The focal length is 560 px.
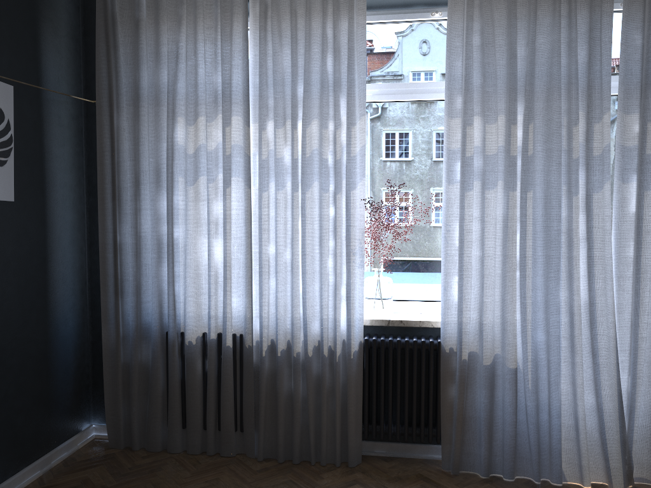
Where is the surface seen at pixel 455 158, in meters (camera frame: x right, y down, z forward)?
(0.71, -0.51, 3.07)

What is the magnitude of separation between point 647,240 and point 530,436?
1202 mm

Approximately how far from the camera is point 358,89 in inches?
123

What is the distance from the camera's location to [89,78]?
3545 mm

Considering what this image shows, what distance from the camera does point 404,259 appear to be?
354cm

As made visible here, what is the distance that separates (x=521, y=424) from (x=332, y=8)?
8.28 ft

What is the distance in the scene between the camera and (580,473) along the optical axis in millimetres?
3018

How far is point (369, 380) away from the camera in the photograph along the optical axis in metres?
3.33

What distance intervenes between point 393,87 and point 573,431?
7.28 ft

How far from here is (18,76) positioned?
9.75ft

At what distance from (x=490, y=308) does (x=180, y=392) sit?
1.89 m

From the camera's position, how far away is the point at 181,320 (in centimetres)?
341

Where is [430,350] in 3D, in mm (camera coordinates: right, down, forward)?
(595, 551, 3186)

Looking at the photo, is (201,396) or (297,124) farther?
(201,396)

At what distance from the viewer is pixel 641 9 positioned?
290 cm

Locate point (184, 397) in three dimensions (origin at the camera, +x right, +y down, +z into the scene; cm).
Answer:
(-86, 88, 342)

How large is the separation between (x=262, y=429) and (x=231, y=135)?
172 centimetres

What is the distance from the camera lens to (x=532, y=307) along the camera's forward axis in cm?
302

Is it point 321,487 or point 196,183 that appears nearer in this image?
point 321,487

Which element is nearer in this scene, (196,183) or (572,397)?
(572,397)

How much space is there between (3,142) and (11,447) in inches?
62.1
